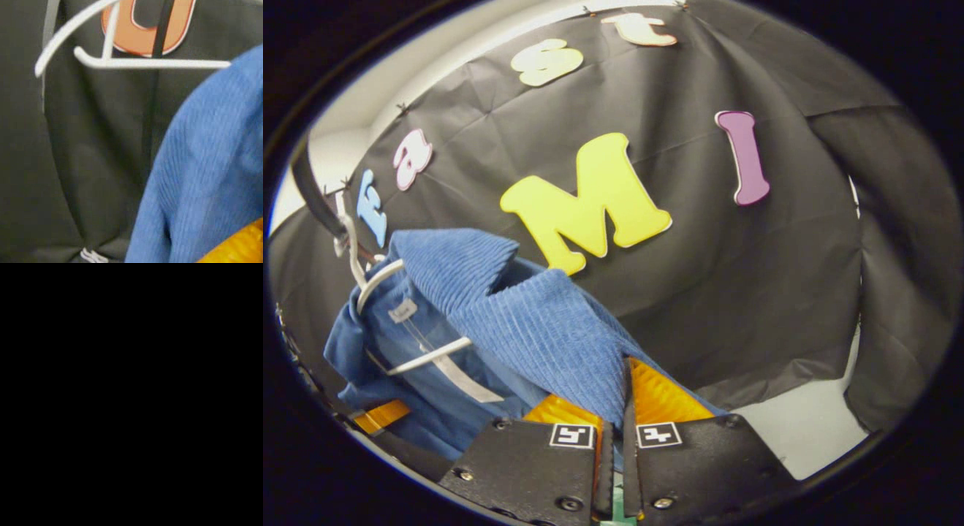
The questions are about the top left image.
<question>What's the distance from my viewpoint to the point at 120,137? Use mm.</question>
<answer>720 millimetres</answer>
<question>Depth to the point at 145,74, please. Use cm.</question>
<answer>59.7 centimetres</answer>
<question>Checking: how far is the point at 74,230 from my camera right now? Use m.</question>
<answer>0.922 metres</answer>
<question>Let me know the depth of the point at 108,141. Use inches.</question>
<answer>29.8 inches</answer>
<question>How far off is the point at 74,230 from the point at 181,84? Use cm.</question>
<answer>71.6 centimetres</answer>
